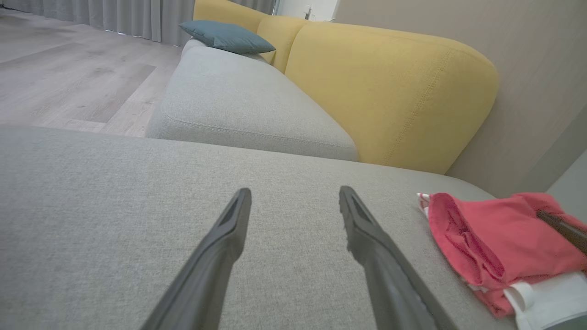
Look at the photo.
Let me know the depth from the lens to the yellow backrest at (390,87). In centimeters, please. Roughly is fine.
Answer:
It's about 64 centimeters away.
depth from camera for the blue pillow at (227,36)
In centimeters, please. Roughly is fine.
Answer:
The depth is 137 centimeters.
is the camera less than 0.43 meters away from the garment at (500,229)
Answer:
Yes.
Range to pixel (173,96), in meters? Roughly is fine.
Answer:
0.55 meters.
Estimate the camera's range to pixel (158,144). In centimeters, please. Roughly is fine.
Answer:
It's roughly 32 centimeters from the lens.
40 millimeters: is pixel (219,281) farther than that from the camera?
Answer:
Yes.
